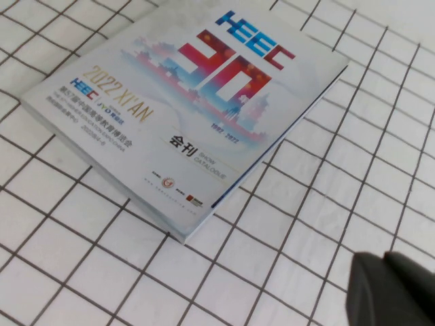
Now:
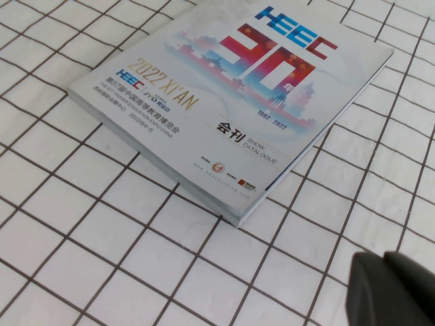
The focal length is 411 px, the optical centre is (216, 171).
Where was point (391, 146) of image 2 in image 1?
[335, 163]
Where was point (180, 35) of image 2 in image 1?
[138, 41]
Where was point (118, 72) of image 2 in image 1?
[72, 81]
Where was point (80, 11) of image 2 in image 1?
[37, 10]
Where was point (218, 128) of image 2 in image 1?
[171, 141]
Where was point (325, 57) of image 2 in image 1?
[282, 67]
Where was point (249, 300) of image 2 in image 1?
[189, 316]
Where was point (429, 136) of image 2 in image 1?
[372, 153]
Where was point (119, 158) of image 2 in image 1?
[71, 172]
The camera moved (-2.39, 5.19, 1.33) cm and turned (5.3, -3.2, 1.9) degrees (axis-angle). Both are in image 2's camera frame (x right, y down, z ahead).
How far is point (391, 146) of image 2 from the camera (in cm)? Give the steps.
In image 1: (335, 163)
Lens distortion: small
Corrected for the turn = (335, 163) rotated by (-5.3, 3.2, -1.9) degrees = (361, 197)
Parallax in y = 197 - 146 = 51 px
Pixels from centre = 197 - 171 = 26 px
Depth = (focal length * move down - pixels from centre * move ahead) / parallax = (411 * 5.19 - 26 * 1.33) / 51 = (2133.09 - 34.58) / 51 = 2098.51 / 51 = 41.1 cm
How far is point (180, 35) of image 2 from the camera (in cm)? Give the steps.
In image 1: (138, 41)
Lens distortion: small
Corrected for the turn = (138, 41) rotated by (-5.3, 3.2, -1.9) degrees = (160, 85)
Parallax in y = 85 - 35 = 50 px
Pixels from centre = 85 - 171 = -86 px
Depth = (focal length * move down - pixels from centre * move ahead) / parallax = (411 * 5.19 - (-86) * 1.33) / 50 = (2133.09 - (-114.38)) / 50 = 2247.47 / 50 = 44.9 cm
